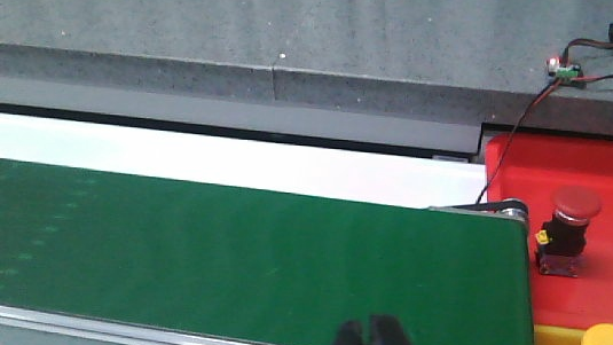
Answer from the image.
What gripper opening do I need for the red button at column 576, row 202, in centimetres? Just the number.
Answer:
3.6
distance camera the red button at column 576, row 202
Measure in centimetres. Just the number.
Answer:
44.5
